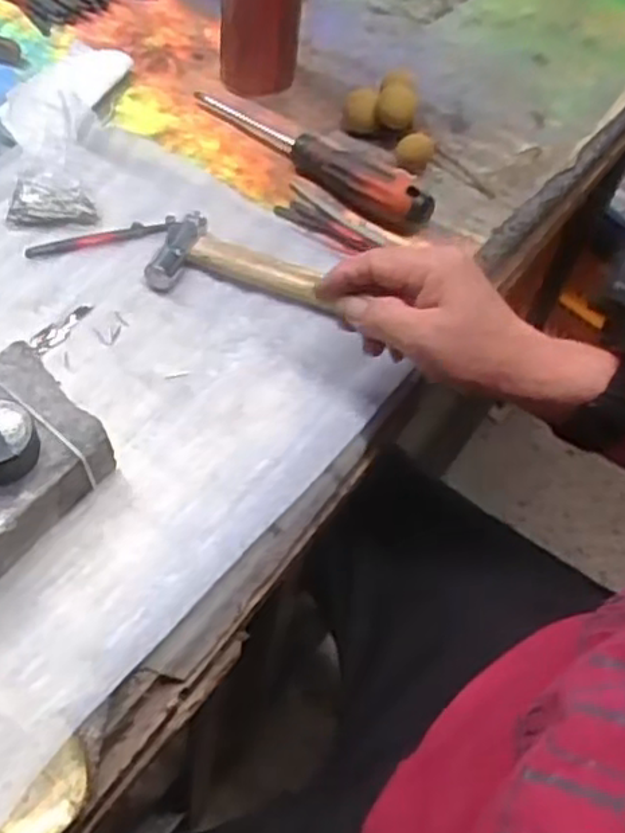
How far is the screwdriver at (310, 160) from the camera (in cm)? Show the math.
Edge pixels: (195, 92), (427, 223)
Actual span across the view ≈ 18.6 cm
Span in the image = sqrt((427 - 195)^2 + (223 - 92)^2) = 266 px
Focal length ≈ 850 px
Depth = focal length * actual span / span in the image = 850 * 18.6 / 266 = 59.4 cm
